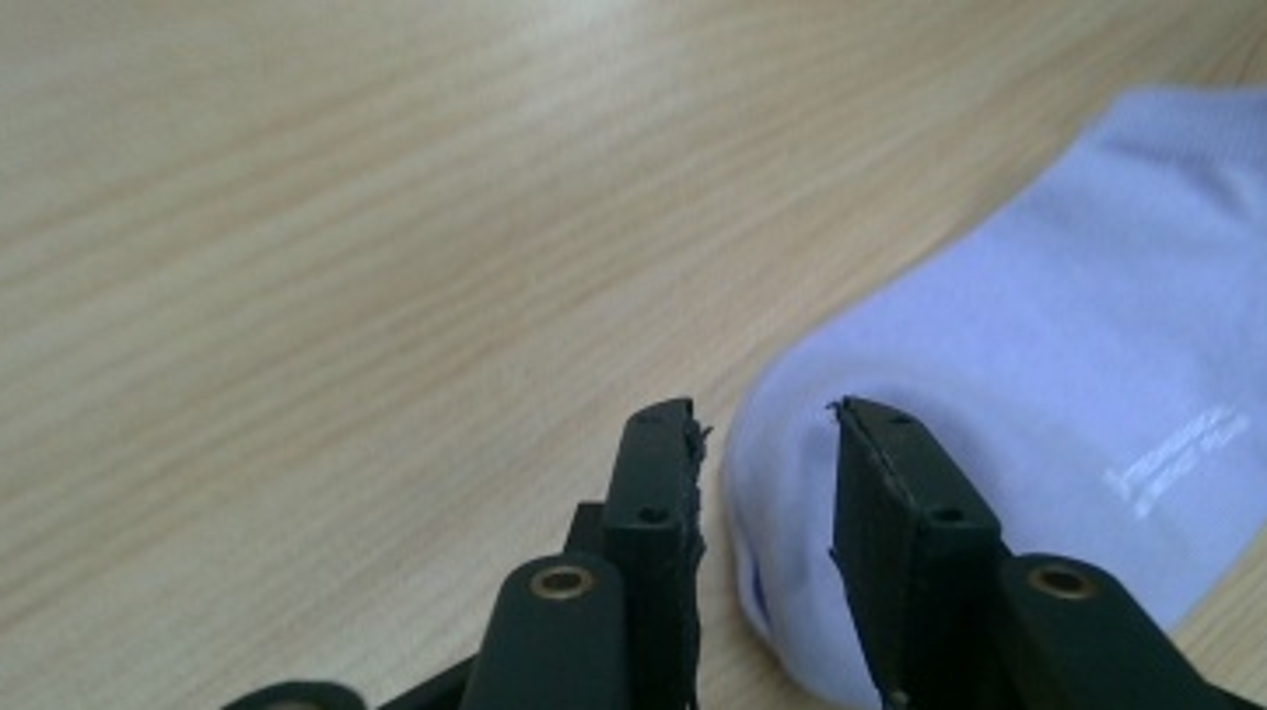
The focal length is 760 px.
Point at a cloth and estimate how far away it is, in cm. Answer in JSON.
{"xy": [1149, 348], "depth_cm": 16.5}
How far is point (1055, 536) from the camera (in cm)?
13.3
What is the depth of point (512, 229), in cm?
16.5
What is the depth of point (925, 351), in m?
0.16
